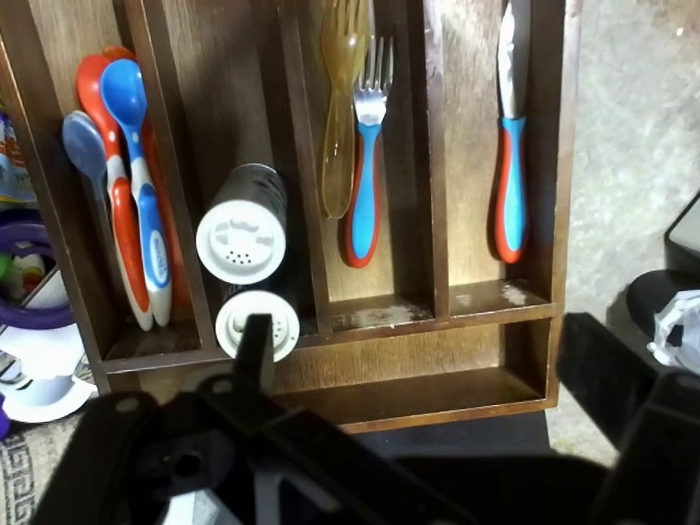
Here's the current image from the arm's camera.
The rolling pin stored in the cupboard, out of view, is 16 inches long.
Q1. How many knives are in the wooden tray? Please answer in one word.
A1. One

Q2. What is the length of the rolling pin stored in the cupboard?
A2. The rolling pin is 16 inches long.

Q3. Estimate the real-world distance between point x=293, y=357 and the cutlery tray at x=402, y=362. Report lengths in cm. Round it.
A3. Roughly 8 cm.

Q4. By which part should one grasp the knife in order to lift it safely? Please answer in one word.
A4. Handle

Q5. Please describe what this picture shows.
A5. The picture shows a wooden cutlery tray viewed from above, with spoons, forks, a knife and two shakers in its compartments, and dark gripper parts in the foreground.

